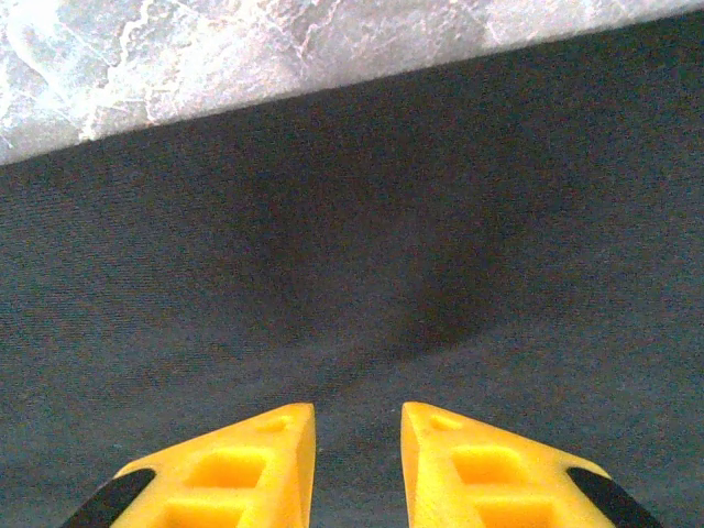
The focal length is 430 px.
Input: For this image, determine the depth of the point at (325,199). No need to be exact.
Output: 0.09 metres.
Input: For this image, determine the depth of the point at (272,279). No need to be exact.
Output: 0.10 metres.
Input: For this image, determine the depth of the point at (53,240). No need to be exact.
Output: 0.10 metres.
